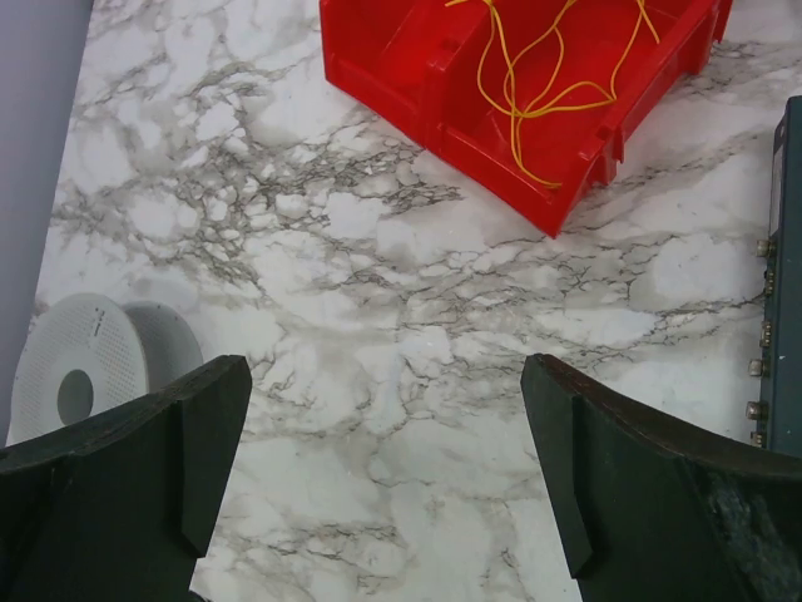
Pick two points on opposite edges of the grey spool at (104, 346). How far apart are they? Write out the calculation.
Physical size ≈ 18.0 cm
Endpoints: (14, 383), (179, 316)
Apparent size = √((179 - 14)² + (383 - 316)²) = 178 px
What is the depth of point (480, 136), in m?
0.378
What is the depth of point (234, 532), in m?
0.438
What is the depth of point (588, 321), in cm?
33.4
